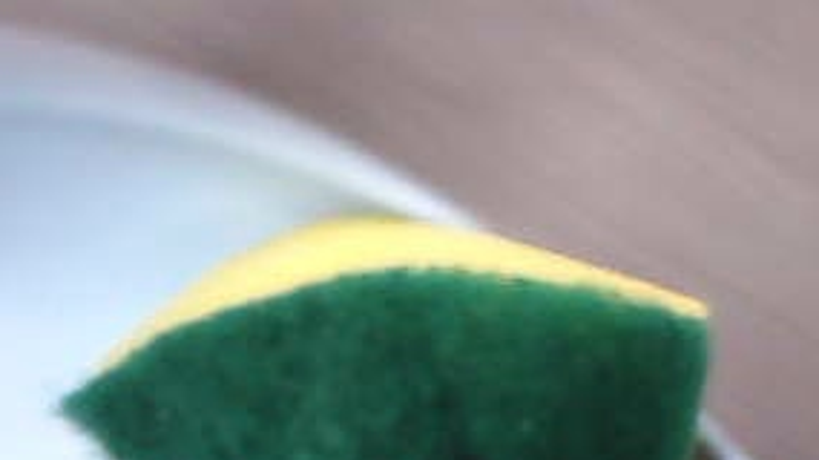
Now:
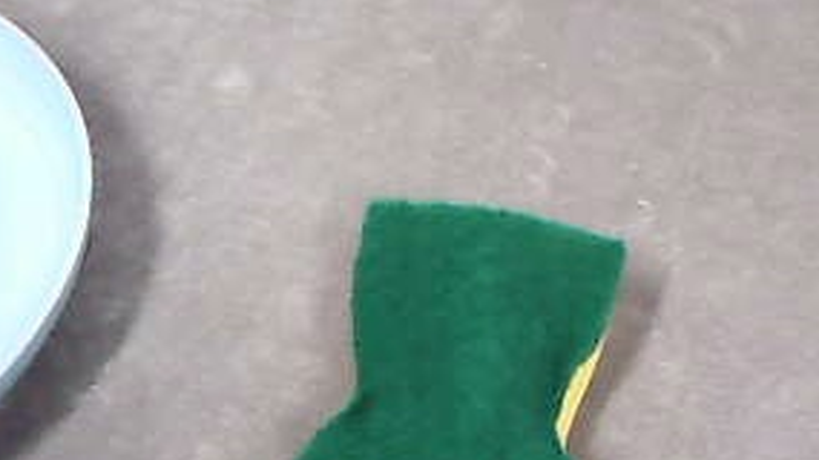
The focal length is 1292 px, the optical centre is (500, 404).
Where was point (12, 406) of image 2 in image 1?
out of view
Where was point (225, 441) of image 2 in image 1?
out of view
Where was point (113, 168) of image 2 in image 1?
out of view
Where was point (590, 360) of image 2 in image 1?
out of view
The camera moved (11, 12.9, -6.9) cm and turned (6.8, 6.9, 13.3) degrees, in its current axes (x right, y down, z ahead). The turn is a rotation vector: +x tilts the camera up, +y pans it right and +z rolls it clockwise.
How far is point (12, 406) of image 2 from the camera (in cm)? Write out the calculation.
In image 1: out of view, so can't triangulate
Estimated depth ≈ 34.4 cm
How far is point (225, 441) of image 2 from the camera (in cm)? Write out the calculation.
In image 1: out of view, so can't triangulate
Estimated depth ≈ 33.8 cm
